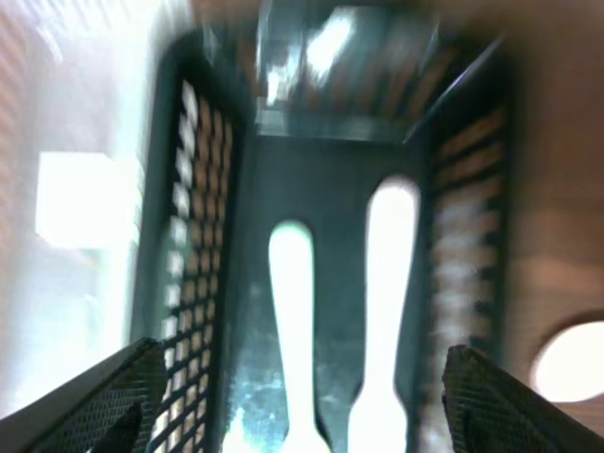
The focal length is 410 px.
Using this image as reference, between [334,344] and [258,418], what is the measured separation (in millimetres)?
57

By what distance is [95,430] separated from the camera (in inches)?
2.68

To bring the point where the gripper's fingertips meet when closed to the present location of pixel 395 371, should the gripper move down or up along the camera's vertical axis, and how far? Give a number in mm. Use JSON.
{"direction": "down", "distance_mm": 41}

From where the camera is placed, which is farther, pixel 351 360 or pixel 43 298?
pixel 43 298

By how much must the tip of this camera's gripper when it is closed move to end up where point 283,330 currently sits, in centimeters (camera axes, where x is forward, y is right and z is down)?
(12.2, -0.9, 2.1)

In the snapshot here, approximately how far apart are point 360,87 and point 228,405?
0.176 metres

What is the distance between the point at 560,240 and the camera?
0.218 meters

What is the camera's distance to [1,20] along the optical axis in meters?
0.248

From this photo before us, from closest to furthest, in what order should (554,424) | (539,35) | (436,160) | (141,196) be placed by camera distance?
(554,424) < (141,196) < (436,160) < (539,35)

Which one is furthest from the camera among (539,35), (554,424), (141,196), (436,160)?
(539,35)

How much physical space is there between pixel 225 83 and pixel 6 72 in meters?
0.166

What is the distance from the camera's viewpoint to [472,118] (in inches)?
6.59

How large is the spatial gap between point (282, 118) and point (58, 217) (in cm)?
14.3

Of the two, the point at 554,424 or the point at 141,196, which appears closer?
the point at 554,424

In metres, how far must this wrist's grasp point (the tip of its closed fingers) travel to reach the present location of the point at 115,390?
0.040

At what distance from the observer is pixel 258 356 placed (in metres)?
0.220

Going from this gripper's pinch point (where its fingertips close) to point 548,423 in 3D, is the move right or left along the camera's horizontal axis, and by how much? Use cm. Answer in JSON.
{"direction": "right", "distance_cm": 3.7}

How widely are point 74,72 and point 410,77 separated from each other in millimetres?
198

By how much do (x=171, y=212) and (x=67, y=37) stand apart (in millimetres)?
169

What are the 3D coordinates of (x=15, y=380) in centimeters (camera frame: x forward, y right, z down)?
(23.4, -16.5, 8.9)

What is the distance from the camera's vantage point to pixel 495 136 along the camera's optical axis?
152 millimetres

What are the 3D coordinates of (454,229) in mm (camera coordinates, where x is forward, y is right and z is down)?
(182, 68, 1)

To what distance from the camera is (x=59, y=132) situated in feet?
0.790

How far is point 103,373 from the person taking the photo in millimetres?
80

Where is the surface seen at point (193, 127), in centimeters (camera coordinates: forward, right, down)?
(16.4, -4.4, -4.0)

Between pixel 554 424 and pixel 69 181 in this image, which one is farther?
pixel 69 181

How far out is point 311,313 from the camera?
0.713 feet
